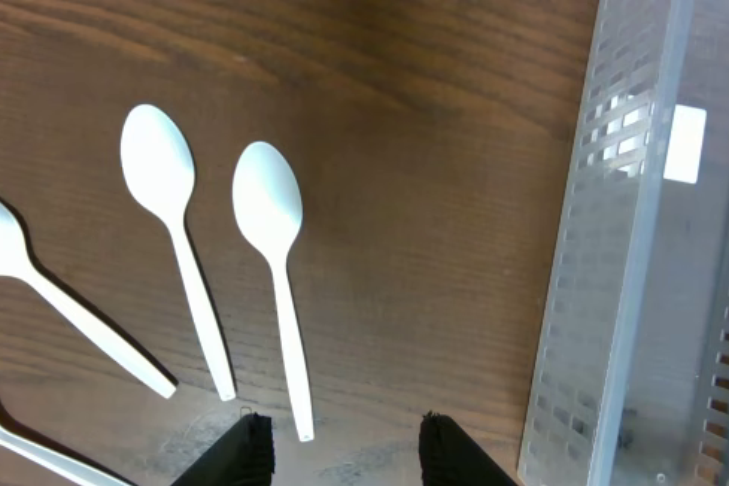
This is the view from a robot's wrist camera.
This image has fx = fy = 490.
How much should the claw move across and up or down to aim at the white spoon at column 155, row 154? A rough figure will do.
Left 102 millimetres; up 12 millimetres.
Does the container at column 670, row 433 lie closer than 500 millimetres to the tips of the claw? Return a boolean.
True
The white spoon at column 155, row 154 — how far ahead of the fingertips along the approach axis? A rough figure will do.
Around 197 millimetres.
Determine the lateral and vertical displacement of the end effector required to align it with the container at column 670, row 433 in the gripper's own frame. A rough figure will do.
Right 202 millimetres; down 147 millimetres.
